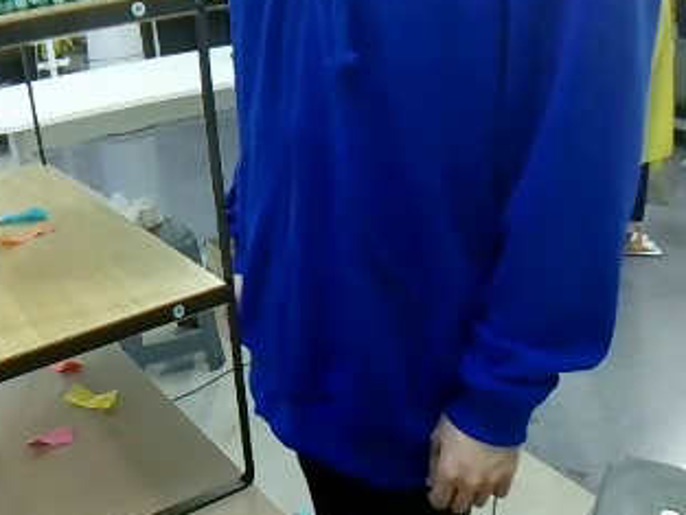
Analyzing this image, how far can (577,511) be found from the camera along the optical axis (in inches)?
64.70

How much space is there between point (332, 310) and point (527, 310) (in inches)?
7.35

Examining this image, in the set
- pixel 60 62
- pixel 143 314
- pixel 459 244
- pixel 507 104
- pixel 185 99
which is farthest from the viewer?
pixel 60 62

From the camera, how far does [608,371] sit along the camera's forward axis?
2188 millimetres

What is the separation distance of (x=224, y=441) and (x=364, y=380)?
4.794 feet

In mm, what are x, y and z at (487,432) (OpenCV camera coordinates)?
(120, 140, 626)

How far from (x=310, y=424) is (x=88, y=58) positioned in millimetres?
5638

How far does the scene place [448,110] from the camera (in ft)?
1.905

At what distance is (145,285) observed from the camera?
489 mm

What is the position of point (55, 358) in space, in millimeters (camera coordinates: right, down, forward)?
(-164, 56, 429)

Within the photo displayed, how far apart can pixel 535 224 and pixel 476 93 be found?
0.345 ft

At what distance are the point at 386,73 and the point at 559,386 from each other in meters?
1.709

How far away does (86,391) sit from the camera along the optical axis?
0.670 m

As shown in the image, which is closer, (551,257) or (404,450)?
(551,257)

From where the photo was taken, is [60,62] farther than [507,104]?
Yes

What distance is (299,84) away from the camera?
65.5cm

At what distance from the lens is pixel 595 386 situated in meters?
2.117

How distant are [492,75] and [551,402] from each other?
64.45 inches

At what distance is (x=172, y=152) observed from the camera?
160.63 inches

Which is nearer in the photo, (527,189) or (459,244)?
(527,189)

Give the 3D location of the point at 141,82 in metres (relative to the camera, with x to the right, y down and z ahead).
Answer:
(-0.556, -0.505, 2.149)

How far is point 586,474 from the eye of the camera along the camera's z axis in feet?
5.816

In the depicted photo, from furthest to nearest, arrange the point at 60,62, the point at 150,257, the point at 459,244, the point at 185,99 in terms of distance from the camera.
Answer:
the point at 60,62 > the point at 185,99 > the point at 459,244 > the point at 150,257
